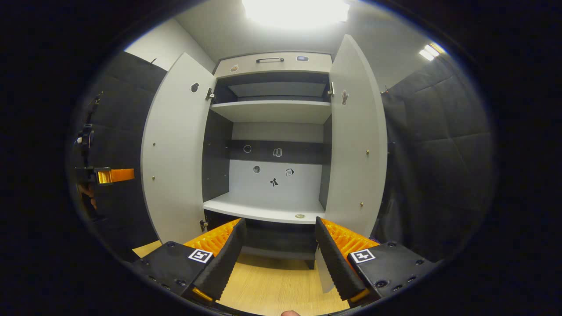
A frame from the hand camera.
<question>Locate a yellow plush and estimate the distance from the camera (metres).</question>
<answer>not in frame</answer>
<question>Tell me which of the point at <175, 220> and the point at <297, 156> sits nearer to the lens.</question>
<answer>the point at <175, 220></answer>
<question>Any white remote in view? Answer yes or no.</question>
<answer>no</answer>
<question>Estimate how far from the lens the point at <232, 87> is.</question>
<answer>0.575 m</answer>
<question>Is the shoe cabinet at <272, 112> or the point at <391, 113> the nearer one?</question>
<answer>the shoe cabinet at <272, 112></answer>
